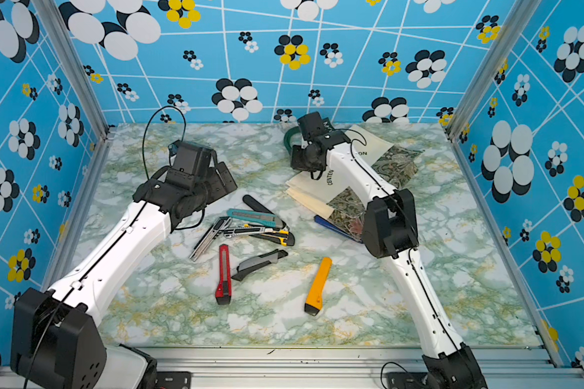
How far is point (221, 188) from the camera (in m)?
0.748
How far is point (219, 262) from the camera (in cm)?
93.2
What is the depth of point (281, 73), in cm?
111.0
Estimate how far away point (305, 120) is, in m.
0.948
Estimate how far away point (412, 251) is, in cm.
71.1
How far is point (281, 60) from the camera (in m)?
1.072
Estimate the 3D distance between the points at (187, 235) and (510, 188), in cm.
88.5
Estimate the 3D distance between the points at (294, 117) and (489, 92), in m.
0.583
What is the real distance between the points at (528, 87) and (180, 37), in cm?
91.7
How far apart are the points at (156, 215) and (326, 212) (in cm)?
57.4
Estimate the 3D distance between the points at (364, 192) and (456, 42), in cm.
59.3
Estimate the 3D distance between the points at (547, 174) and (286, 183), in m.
0.633
